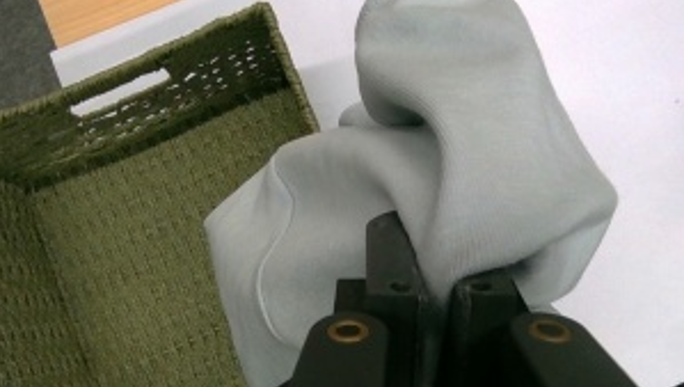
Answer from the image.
ok so the surface at (463, 172) and the surface at (234, 97), which one is further away from the camera in this shot Answer: the surface at (234, 97)
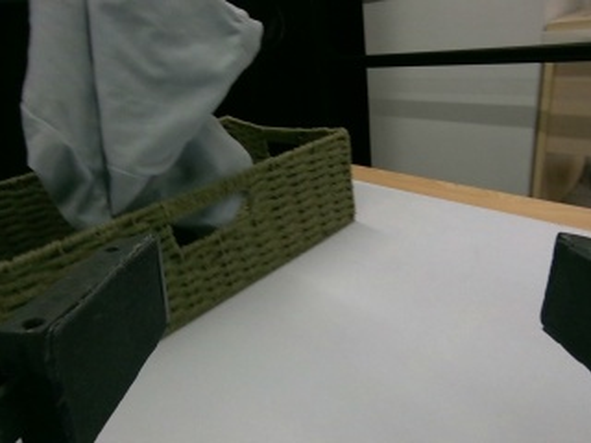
ok so the surface at (189, 59) and the surface at (43, 301), which one is further away from the camera in this shot Answer: the surface at (189, 59)
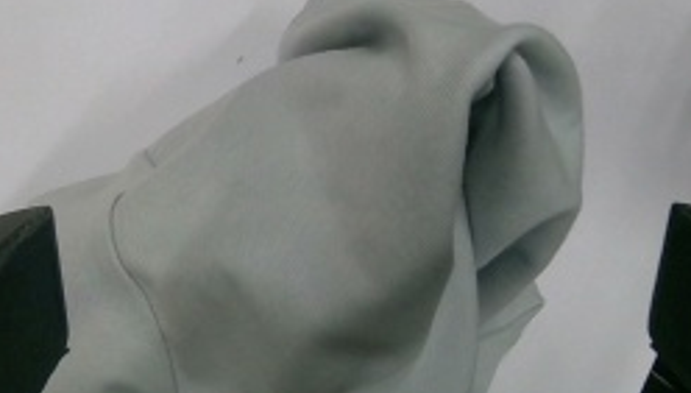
ok so the surface at (689, 90) and the surface at (82, 93), which one is further away from the camera in this shot Answer: the surface at (689, 90)
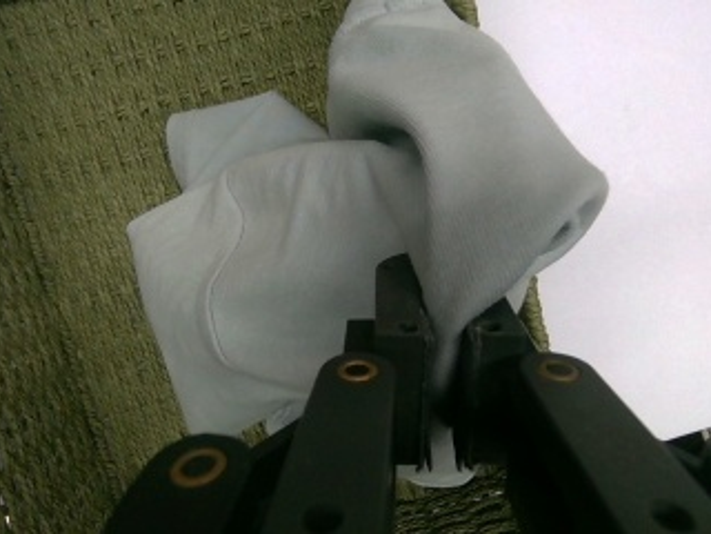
ok so the surface at (309, 256) and the surface at (34, 452), which one is further away from the camera in this shot Answer: the surface at (34, 452)
